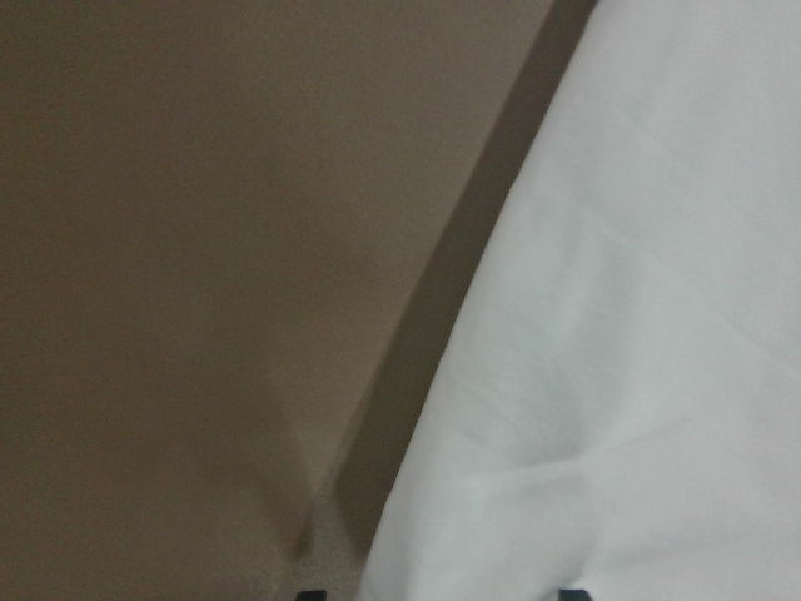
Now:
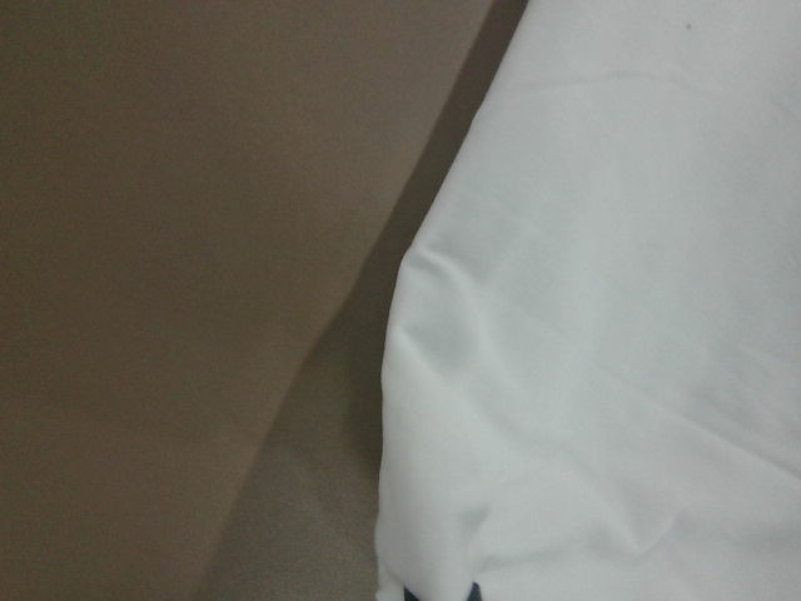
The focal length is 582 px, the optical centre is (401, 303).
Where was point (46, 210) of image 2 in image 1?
[89, 123]
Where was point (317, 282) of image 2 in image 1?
[399, 215]
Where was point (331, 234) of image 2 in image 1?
[416, 158]
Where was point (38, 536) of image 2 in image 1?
[81, 505]
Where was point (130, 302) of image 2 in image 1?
[185, 234]
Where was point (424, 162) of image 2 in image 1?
[528, 72]
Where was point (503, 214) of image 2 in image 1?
[620, 137]
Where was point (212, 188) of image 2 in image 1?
[279, 99]
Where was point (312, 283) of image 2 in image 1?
[394, 216]
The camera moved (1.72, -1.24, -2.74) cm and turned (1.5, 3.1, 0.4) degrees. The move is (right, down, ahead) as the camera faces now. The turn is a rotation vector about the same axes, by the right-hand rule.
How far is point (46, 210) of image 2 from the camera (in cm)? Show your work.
Match in image 1: (89, 123)
Lens distortion: small
Without the rotation = (89, 123) rotated by (-1.5, -3.1, -0.4) degrees = (49, 137)
Disparity in y = 137 − 210 = -73 px
Pixels from centre = 137 − 303 = -166 px
Depth = (focal length × move down − pixels from centre × move ahead) ÷ disparity = (582 × (-1.24) − (-166) × (-2.74)) ÷ (-73) = (-721.68 − 454.84) ÷ (-73) = -1176.52 ÷ (-73) = 16.1 cm
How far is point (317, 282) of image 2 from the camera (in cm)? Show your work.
Match in image 1: (399, 215)
Lens distortion: small
Without the rotation = (399, 215) rotated by (-1.5, -3.1, -0.4) degrees = (367, 231)
Disparity in y = 231 − 282 = -51 px
Pixels from centre = 231 − 303 = -72 px
Depth = (focal length × move down − pixels from centre × move ahead) ÷ disparity = (582 × (-1.24) − (-72) × (-2.74)) ÷ (-51) = (-721.68 − 197.28) ÷ (-51) = -918.96 ÷ (-51) = 18.0 cm
